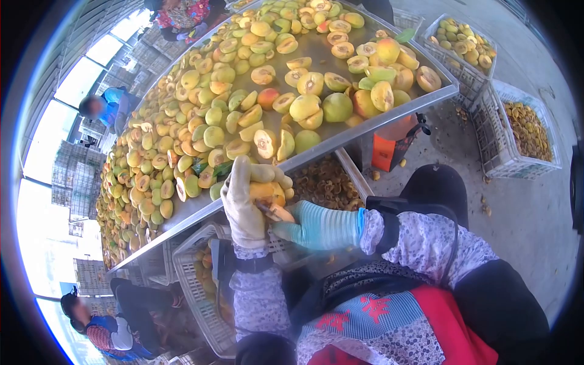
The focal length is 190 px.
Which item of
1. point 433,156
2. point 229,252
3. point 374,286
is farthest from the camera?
point 433,156

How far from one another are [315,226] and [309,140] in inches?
7.23

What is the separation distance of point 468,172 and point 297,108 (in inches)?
30.67

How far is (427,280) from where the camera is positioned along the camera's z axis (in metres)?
0.252

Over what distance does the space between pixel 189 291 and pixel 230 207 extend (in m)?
0.686

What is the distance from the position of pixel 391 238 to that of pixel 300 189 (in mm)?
584

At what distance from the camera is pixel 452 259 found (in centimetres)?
17.8

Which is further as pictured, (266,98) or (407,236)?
(266,98)

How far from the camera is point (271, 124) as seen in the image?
461mm

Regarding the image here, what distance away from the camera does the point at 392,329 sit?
147 millimetres

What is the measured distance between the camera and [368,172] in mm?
724

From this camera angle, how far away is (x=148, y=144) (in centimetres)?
51.1

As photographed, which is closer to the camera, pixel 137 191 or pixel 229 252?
pixel 229 252

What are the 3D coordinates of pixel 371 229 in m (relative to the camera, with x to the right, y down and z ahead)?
(0.090, 0.053, 0.222)

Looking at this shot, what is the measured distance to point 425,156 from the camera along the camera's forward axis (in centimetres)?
66.4

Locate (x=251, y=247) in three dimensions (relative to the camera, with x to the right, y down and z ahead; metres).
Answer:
(-0.075, 0.089, 0.265)

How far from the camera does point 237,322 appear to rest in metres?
0.255

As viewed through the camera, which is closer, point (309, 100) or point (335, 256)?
point (309, 100)

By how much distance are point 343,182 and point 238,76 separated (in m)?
0.546

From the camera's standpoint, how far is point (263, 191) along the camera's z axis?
0.828 feet

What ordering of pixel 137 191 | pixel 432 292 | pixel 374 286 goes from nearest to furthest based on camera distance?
pixel 432 292, pixel 374 286, pixel 137 191

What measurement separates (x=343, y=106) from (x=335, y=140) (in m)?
0.083

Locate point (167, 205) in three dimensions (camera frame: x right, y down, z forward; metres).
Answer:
(-0.432, 0.056, 0.496)
